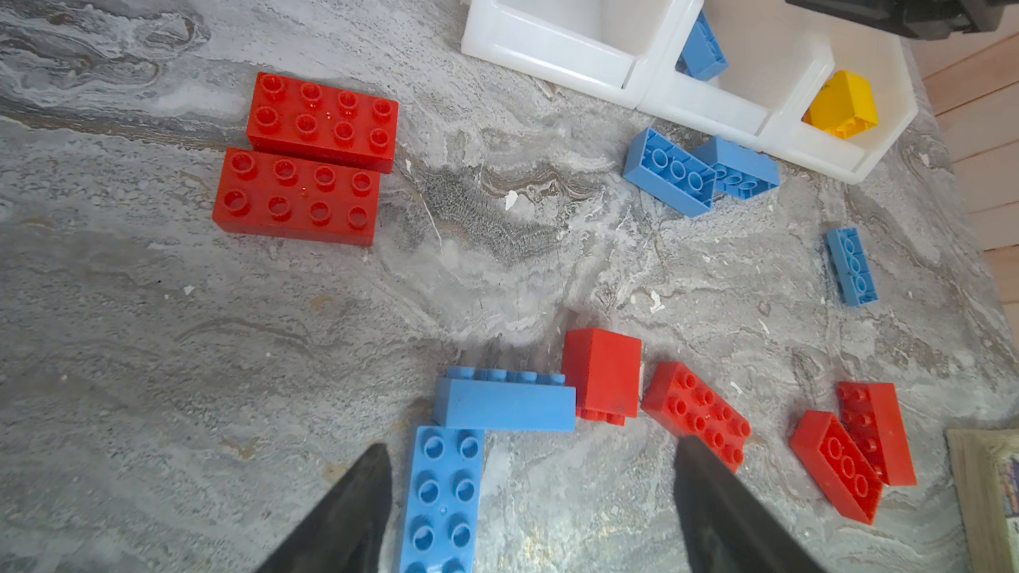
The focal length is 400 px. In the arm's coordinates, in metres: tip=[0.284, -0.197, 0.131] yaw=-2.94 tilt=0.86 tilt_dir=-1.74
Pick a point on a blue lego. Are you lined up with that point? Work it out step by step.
Blue lego: at (848, 255)
Where the gripper would land if lowered straight down: (447, 425)
Gap right in the picture: about 0.356 m
Gap up in the picture: about 0.112 m
Picture right, in the arm's axes = (cos(yaw), sin(yaw)) = (cos(-2.94), sin(-2.94)) = (-0.980, -0.200)
Picture up, in the arm's axes = (-sin(yaw), cos(yaw)) = (0.200, -0.980)
Move = gap right * picture right + gap up * picture up = 0.356 * (-0.980, -0.200) + 0.112 * (0.200, -0.980) = (-0.326, -0.181) m
Target = tip + move = (0.284, -0.197) + (-0.326, -0.181) = (-0.042, -0.378) m
Length of the move = sqrt((-0.326)^2 + (-0.181)^2) = 0.373 m
Lined up (within 0.02 m)? 0.373 >= 0.02, so no
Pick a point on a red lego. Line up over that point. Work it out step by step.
Red lego: at (313, 122)
Where the gripper would land if lowered straight down: (447, 425)
Gap right in the picture: about -0.071 m
Gap up in the picture: about 0.127 m
Picture right, in the arm's axes = (cos(yaw), sin(yaw)) = (cos(-2.94), sin(-2.94)) = (-0.980, -0.200)
Picture up, in the arm's axes = (-sin(yaw), cos(yaw)) = (0.200, -0.980)
Move = gap right * picture right + gap up * picture up = -0.071 * (-0.980, -0.200) + 0.127 * (0.200, -0.980) = (0.095, -0.110) m
Target = tip + move = (0.284, -0.197) + (0.095, -0.110) = (0.379, -0.307) m
Length of the move = sqrt(0.095^2 + (-0.110)^2) = 0.145 m
Lined up before moving (within 0.02 m)? 0.145 >= 0.02, so no
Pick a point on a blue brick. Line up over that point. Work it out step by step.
Blue brick: at (666, 171)
Where the gripper would land if lowered straight down: (447, 425)
Gap right in the picture: about 0.144 m
Gap up in the picture: about 0.144 m
Picture right, in the arm's axes = (cos(yaw), sin(yaw)) = (cos(-2.94), sin(-2.94)) = (-0.980, -0.200)
Picture up, in the arm's axes = (-sin(yaw), cos(yaw)) = (0.200, -0.980)
Move = gap right * picture right + gap up * picture up = 0.144 * (-0.980, -0.200) + 0.144 * (0.200, -0.980) = (-0.112, -0.170) m
Target = tip + move = (0.284, -0.197) + (-0.112, -0.170) = (0.172, -0.367) m
Length of the move = sqrt((-0.112)^2 + (-0.170)^2) = 0.204 m
Lined up before moving (within 0.02 m)? 0.204 >= 0.02, so no
